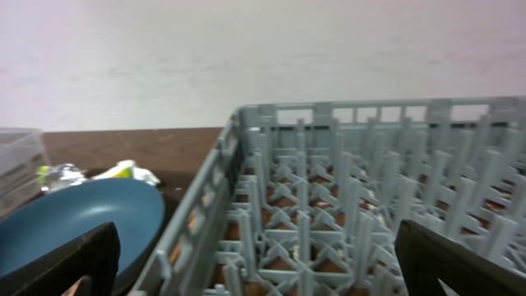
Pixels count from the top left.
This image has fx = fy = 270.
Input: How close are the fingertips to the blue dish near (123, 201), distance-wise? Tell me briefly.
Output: 34.5 centimeters away.
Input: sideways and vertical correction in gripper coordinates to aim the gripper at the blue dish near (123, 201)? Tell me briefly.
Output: Go 19.6 centimeters left and 15.7 centimeters down.
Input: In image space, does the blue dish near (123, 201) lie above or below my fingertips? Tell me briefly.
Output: The blue dish near (123, 201) appears above the fingertips in the photo.
